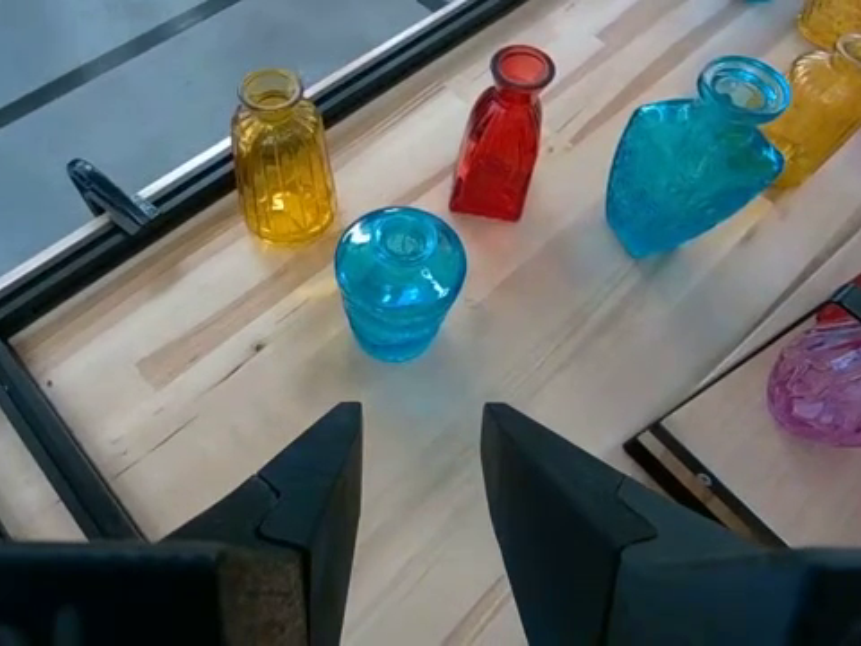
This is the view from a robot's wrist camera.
If the fingers spread to 25 mm, is the yellow vase at (287, 200) too wide for them?
Answer:
Yes
With respect to the slim red vase at (503, 133), is the yellow vase at (287, 200) on the right or the left as seen in the photo?
Answer:
left
Is the width of the slim red vase at (503, 133) shorter than 20 mm?
Answer:
No
